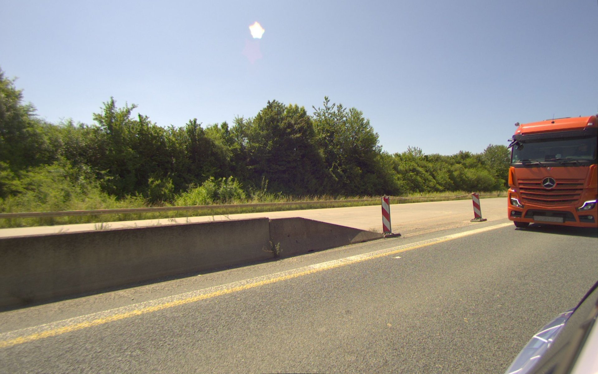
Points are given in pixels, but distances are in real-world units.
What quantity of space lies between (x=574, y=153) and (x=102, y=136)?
31014 millimetres

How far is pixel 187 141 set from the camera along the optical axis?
32.1m

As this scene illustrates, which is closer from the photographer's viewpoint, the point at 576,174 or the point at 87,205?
the point at 576,174

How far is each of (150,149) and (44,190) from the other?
9680 millimetres

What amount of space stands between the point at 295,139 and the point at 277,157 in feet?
11.9

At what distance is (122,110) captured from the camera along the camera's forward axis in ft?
93.9

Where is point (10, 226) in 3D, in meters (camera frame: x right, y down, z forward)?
(-15.59, 2.29, 16.94)

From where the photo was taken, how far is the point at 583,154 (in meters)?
9.56

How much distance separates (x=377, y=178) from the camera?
46926 millimetres

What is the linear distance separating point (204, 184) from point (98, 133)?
10.6 m

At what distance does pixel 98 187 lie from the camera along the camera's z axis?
912 inches

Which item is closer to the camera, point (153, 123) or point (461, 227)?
point (461, 227)

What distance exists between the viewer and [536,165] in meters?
10.4

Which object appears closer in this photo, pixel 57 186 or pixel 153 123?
pixel 57 186

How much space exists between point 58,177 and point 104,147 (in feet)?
14.7

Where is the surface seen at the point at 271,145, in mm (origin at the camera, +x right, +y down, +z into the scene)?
(-2682, -4186, 35529)

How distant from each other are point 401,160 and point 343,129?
18.8m

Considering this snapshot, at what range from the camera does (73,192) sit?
22.0 metres

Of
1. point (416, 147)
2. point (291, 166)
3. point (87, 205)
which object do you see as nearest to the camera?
point (87, 205)

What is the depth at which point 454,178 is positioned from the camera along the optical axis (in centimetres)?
6092

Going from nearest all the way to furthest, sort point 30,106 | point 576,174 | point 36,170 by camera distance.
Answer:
point 576,174 → point 36,170 → point 30,106

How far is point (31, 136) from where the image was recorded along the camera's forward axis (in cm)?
2442

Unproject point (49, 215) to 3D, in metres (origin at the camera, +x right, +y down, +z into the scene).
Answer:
(-14.48, 1.82, 18.26)
